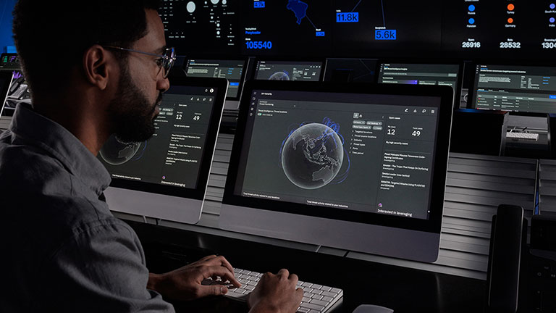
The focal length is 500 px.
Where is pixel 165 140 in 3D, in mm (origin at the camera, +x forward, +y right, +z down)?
(1452, -330, -48)

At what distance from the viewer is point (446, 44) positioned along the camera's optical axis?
15.0 feet

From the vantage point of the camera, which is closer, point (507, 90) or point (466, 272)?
point (466, 272)

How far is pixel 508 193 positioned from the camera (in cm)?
121

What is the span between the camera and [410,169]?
44.4 inches

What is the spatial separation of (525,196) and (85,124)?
100cm

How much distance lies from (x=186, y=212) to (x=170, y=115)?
30 cm

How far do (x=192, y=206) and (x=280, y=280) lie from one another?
17.7 inches

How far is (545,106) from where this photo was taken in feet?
12.5

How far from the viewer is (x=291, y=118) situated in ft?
4.20

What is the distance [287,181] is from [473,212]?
461 mm

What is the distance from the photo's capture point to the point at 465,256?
3.91 feet

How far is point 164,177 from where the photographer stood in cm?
142

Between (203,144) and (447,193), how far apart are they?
668mm

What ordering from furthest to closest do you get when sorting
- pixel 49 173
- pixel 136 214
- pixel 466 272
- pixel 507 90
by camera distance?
pixel 507 90 > pixel 136 214 > pixel 466 272 > pixel 49 173

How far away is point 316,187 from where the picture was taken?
3.98ft

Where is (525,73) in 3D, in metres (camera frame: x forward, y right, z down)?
(3.86, 1.93, -0.64)

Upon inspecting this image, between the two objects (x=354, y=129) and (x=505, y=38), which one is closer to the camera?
(x=354, y=129)

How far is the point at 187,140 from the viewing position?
1425 millimetres

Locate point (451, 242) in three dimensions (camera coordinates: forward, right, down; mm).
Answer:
(1210, 423, 209)

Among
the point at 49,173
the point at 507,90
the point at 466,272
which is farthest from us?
the point at 507,90

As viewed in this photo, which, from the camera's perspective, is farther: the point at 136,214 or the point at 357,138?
the point at 136,214

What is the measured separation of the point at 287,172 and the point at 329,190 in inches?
4.7
